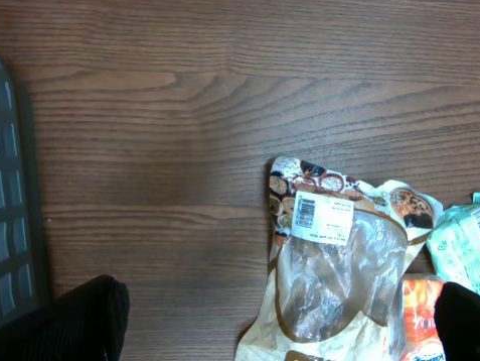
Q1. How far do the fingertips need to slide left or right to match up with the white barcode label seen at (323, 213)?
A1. Right 3.7cm

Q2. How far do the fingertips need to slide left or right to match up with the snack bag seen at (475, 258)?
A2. Right 18.9cm

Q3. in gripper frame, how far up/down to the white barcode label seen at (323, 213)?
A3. Down 7.1cm

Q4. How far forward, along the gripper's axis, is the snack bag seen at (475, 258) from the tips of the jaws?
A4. 17.8cm

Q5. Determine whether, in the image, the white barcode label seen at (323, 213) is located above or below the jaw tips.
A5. Above

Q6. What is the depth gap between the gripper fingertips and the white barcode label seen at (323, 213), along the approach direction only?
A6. 16.0cm

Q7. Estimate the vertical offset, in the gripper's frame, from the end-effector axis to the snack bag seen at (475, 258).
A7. Down 13.3cm

